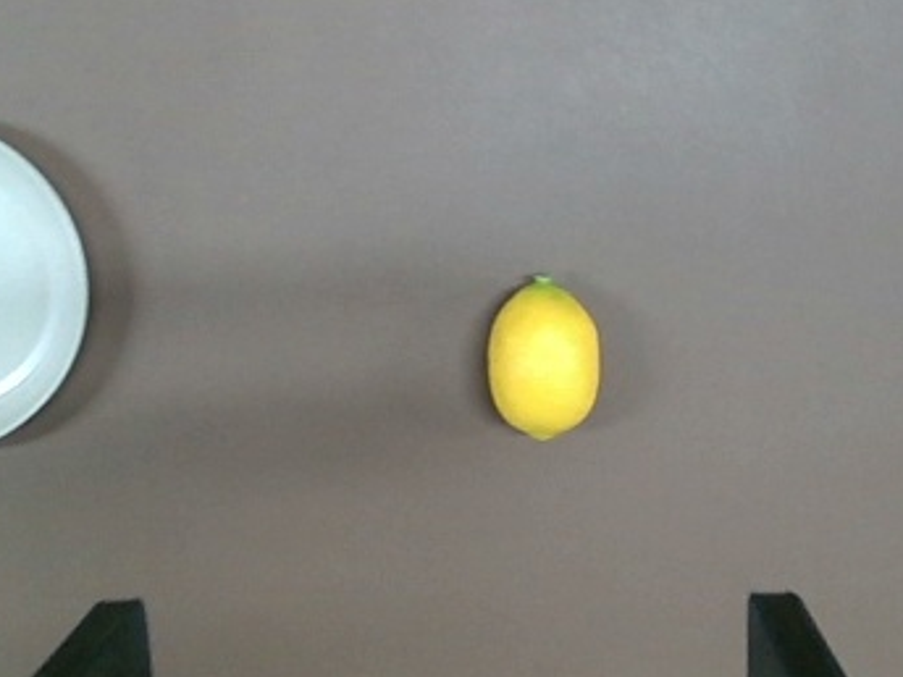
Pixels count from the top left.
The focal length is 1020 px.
The lemon is located 15.4 inches from the end effector's fingertips.
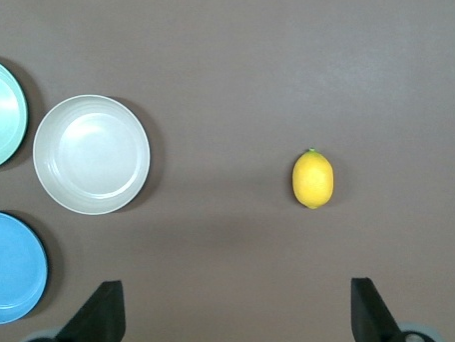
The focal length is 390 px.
The lemon is located 16.5 inches from the end effector's fingertips.
